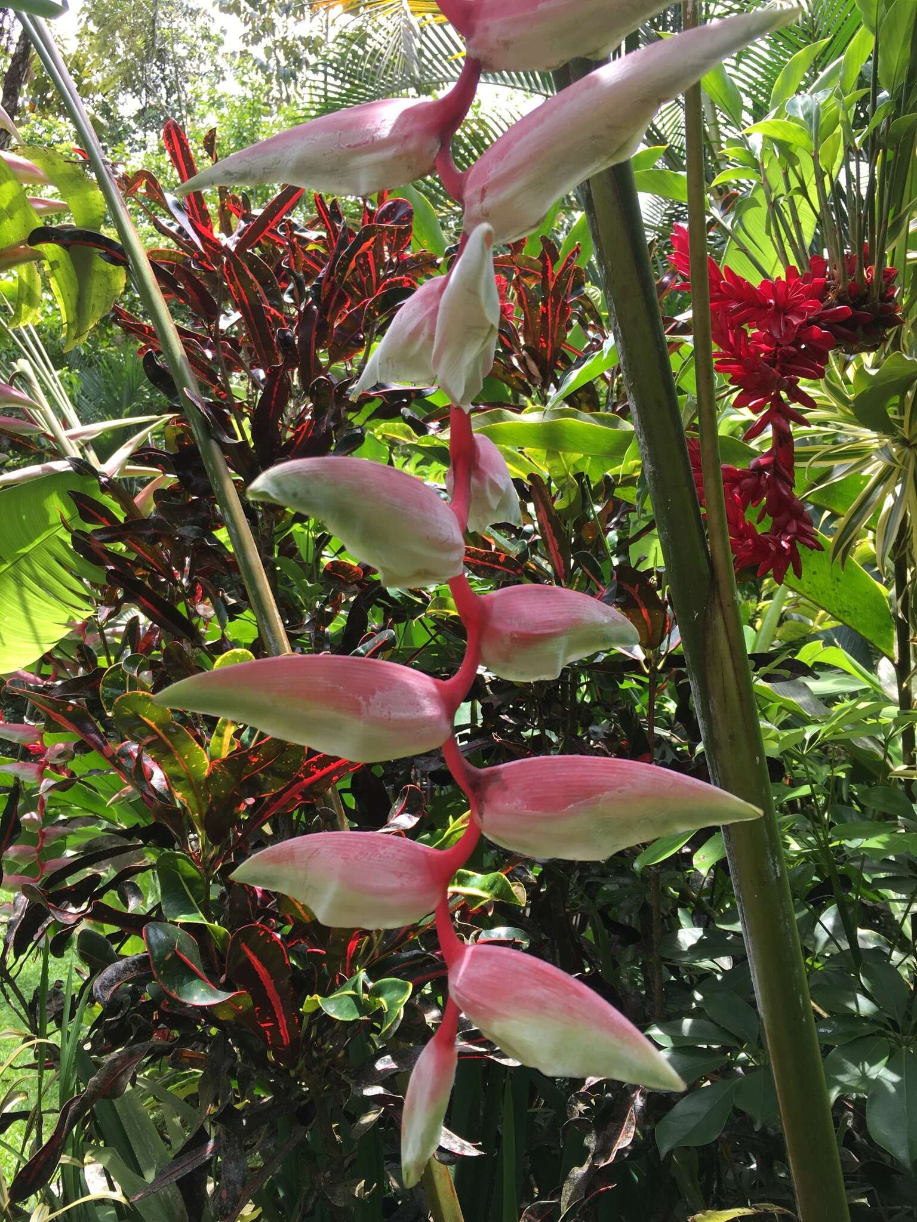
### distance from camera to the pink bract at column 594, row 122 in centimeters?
~49.9 cm

